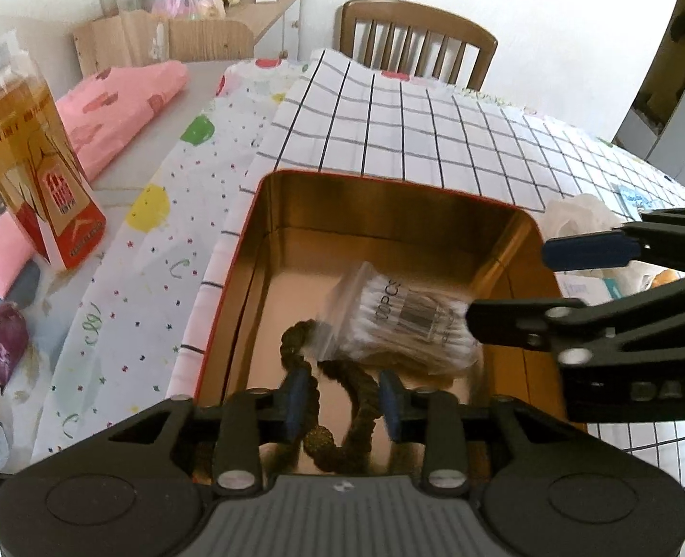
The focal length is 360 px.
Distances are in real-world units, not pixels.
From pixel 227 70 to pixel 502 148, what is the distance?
357mm

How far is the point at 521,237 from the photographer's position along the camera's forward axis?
0.736ft

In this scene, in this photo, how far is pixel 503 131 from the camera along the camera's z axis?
0.403m

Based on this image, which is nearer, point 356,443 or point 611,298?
point 356,443

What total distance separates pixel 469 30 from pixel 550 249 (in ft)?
3.040

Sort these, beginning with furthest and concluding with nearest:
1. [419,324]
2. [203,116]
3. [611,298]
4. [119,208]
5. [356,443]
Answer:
[203,116]
[119,208]
[611,298]
[419,324]
[356,443]

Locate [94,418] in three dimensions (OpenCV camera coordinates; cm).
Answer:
(-15.1, 8.4, 16.7)

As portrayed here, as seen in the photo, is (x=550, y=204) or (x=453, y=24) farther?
(x=453, y=24)

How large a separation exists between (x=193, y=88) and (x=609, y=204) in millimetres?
553

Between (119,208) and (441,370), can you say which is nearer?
(441,370)

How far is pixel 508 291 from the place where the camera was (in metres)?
0.236

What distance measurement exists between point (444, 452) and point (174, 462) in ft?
0.188

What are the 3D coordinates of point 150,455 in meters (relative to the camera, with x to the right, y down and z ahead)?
(-0.040, 0.036, 0.060)

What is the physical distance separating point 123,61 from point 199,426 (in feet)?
2.023

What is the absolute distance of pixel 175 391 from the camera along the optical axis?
0.181 meters

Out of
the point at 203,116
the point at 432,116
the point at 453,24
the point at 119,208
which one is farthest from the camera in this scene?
the point at 453,24

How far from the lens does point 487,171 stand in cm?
34.4

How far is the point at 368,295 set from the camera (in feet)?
0.661

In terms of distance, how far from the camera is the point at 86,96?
35.8 cm

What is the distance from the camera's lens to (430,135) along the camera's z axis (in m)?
0.368

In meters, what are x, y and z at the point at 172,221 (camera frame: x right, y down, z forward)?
(-0.135, -0.046, 0.261)

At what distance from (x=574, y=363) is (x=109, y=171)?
0.385 m

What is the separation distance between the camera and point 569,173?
14.78 inches
